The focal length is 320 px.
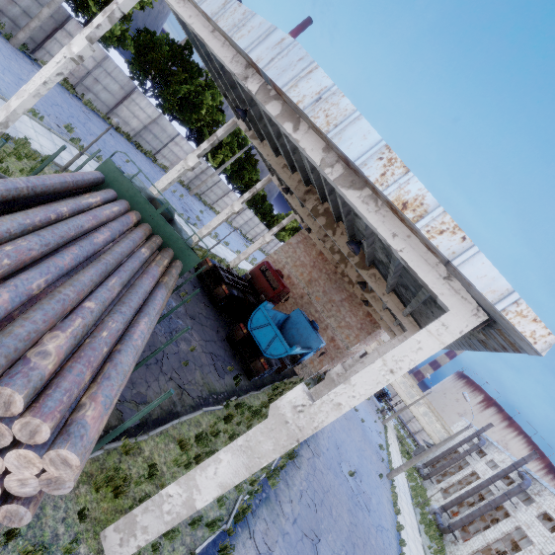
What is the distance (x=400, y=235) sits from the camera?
222 inches

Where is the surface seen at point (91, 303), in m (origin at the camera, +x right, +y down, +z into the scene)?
(-2.55, 0.35, 4.23)

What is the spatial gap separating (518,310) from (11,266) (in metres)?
6.56

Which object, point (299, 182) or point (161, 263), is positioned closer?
point (161, 263)

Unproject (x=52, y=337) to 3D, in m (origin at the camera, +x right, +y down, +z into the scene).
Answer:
(-2.49, 0.66, 3.43)

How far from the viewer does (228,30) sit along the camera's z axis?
24.0ft

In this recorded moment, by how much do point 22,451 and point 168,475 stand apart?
6636mm

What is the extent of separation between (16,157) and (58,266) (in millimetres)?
10404

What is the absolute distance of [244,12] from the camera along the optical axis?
7271 millimetres

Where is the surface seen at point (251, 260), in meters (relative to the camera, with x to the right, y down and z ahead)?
(-3.49, -2.36, 41.22)

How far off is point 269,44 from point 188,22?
331 cm

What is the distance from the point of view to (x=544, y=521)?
4711 cm

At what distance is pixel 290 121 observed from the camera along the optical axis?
266 inches

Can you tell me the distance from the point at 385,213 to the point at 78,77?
86.0 ft

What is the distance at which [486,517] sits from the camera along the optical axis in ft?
109

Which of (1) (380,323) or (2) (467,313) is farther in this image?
(1) (380,323)

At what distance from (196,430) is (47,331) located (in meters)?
8.29

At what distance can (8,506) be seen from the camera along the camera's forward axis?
9.98 ft

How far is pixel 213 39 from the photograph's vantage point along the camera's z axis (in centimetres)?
792

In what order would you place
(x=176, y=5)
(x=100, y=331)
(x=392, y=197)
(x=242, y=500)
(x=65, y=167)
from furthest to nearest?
1. (x=65, y=167)
2. (x=242, y=500)
3. (x=176, y=5)
4. (x=392, y=197)
5. (x=100, y=331)

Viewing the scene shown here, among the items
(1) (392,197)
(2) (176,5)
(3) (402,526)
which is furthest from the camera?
(3) (402,526)

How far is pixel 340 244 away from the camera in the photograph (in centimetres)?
1311

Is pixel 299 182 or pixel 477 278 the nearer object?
pixel 477 278
